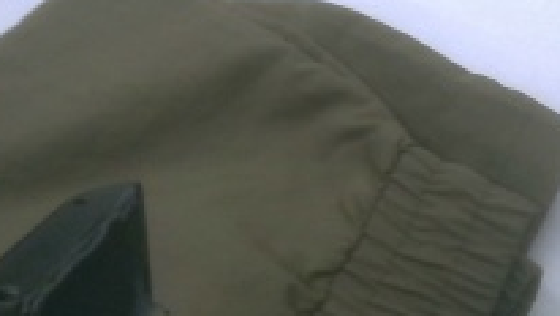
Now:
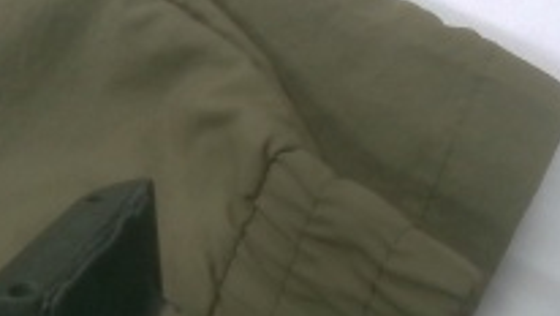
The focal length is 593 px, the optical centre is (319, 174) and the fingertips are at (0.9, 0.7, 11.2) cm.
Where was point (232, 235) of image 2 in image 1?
[374, 196]
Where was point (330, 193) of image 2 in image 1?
[443, 167]
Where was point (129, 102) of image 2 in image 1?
[285, 126]
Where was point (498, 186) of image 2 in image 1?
[538, 180]
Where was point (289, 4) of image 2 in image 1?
[403, 69]
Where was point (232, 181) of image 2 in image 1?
[371, 165]
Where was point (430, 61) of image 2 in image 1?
[496, 105]
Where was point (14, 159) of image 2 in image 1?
[190, 162]
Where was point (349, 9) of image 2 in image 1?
[442, 75]
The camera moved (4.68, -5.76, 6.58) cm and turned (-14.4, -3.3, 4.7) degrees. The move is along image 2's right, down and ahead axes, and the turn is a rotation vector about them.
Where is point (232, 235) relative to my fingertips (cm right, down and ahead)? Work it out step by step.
In image 1: (374, 196)
Lens distortion: small
Without the rotation = (374, 196) rotated by (14.4, 3.3, -4.7) degrees = (406, 38)
Parallax in y = 38 - 235 = -197 px
Pixels from centre = 38 - 174 = -136 px
Depth = (focal length * move down - pixels from centre * move ahead) / parallax = (593 * (-5.76) - (-136) * 6.58) / (-197) = (-3415.68 - (-894.88)) / (-197) = -2520.8 / (-197) = 12.8 cm
Right of the camera = (x - centre x) * depth / focal length = (232 - 319) * 12.8 / 593 = -1.9 cm
Down from the camera = (y - centre y) * depth / focal length = (235 - 174) * 12.8 / 593 = 1.3 cm
Offset = (right, down, depth) - fingertips = (-1.9, 1.3, 12.8) - (0.9, 0.7, 11.2) = (-2.8, 0.6, 1.6) cm
Between the fingers? maybe
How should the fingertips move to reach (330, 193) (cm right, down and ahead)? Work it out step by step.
In image 1: (443, 167)
Lens distortion: small
Without the rotation = (443, 167) rotated by (14.4, 3.3, -4.7) degrees = (477, 1)
Parallax in y = 1 - 193 = -192 px
Pixels from centre = 1 - 174 = -173 px
Depth = (focal length * move down - pixels from centre * move ahead) / parallax = (593 * (-5.76) - (-173) * 6.58) / (-192) = (-3415.68 - (-1138.34)) / (-192) = -2277.34 / (-192) = 11.9 cm
Right of the camera = (x - centre x) * depth / focal length = (330 - 319) * 11.9 / 593 = 0.2 cm
Down from the camera = (y - centre y) * depth / focal length = (193 - 174) * 11.9 / 593 = 0.4 cm
Offset = (right, down, depth) - fingertips = (0.2, 0.4, 11.9) - (0.9, 0.7, 11.2) = (-0.7, -0.3, 0.7) cm
Between the fingers? maybe
